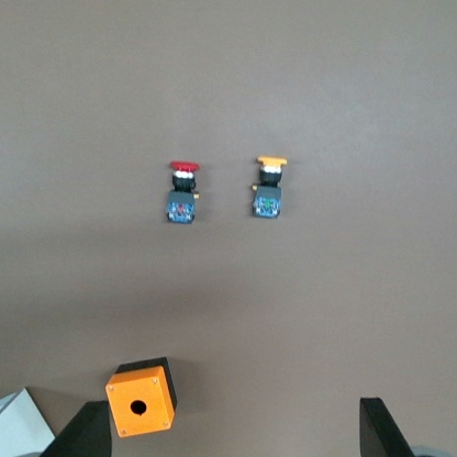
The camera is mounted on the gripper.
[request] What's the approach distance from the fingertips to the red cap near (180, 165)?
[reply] 397 millimeters.
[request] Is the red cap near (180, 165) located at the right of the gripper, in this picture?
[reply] Nope.
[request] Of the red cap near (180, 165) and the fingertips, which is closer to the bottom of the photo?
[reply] The fingertips.
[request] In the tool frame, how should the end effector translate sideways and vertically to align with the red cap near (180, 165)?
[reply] Left by 90 millimeters, up by 126 millimeters.
